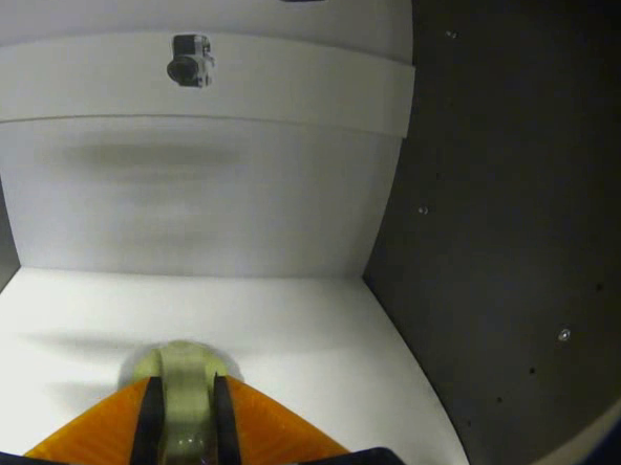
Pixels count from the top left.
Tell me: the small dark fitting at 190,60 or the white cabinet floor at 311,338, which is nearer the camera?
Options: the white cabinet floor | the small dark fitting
the small dark fitting
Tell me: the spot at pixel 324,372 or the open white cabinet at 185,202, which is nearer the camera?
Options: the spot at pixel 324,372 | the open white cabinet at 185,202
the spot at pixel 324,372
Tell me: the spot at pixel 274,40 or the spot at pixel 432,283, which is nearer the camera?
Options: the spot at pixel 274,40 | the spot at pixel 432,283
the spot at pixel 274,40
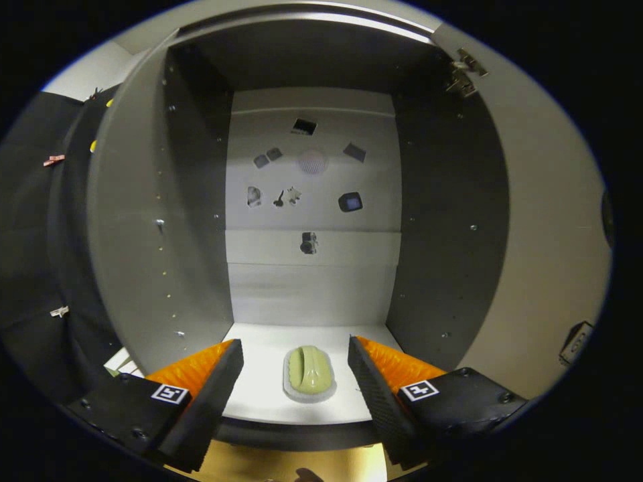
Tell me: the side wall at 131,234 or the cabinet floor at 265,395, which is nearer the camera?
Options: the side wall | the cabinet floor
the side wall
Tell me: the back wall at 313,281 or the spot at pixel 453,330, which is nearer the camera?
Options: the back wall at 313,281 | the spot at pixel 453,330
the spot at pixel 453,330
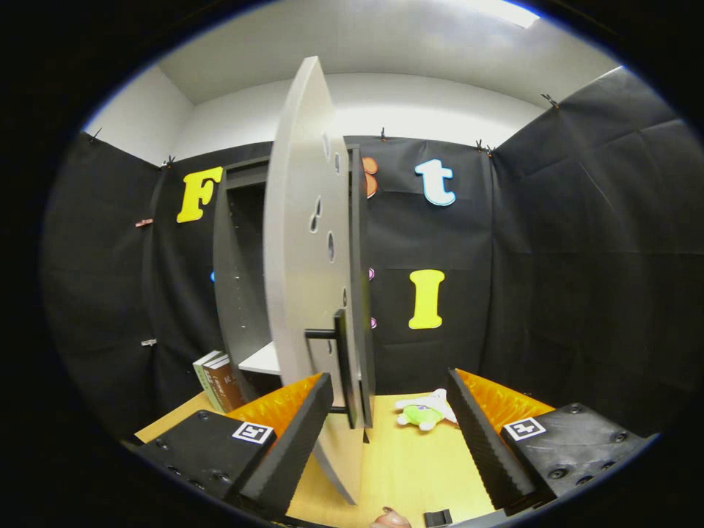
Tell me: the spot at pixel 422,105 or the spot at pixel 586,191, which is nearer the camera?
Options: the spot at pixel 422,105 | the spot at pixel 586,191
the spot at pixel 586,191
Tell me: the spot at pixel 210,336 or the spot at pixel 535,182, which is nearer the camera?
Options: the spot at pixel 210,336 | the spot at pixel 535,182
the spot at pixel 535,182
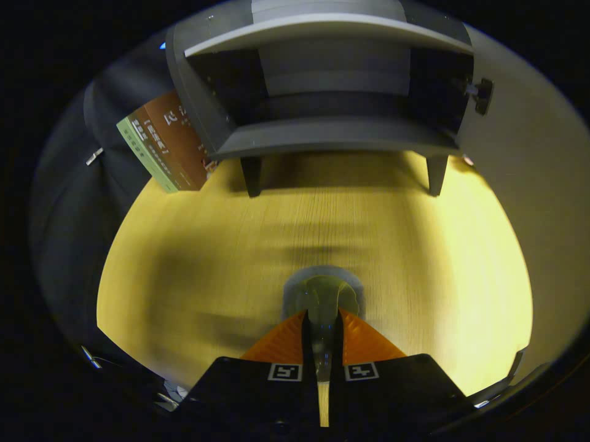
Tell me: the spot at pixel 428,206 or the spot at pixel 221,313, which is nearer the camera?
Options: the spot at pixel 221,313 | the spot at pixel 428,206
the spot at pixel 221,313
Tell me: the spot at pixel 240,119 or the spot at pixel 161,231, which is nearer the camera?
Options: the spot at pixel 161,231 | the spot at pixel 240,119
the spot at pixel 240,119
